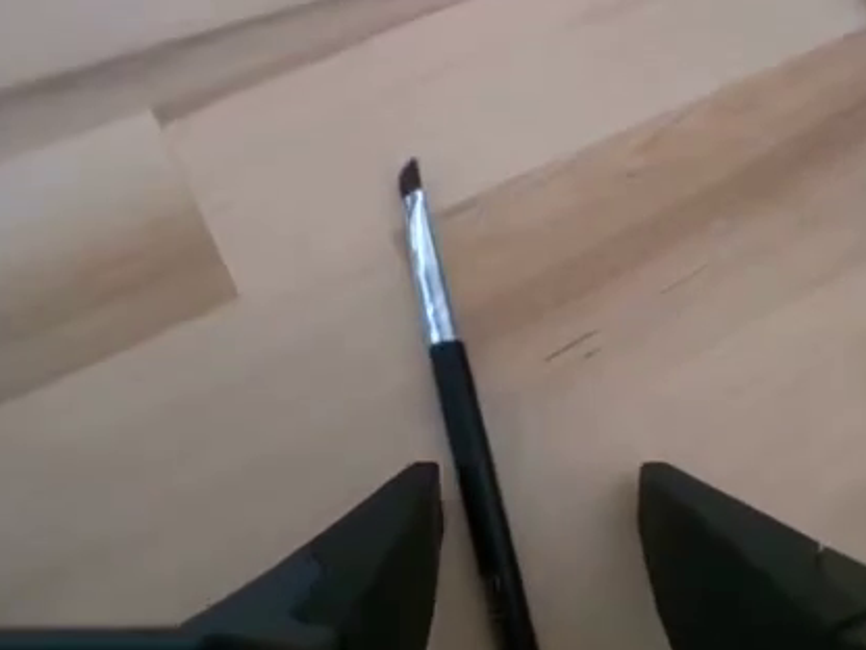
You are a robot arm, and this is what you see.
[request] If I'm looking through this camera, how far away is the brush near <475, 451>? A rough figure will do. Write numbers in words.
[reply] One hundred six millimetres
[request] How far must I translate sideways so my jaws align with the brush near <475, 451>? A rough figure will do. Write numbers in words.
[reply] Left eleven millimetres
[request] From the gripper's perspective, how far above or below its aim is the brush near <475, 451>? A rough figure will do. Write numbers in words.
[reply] Up nine millimetres
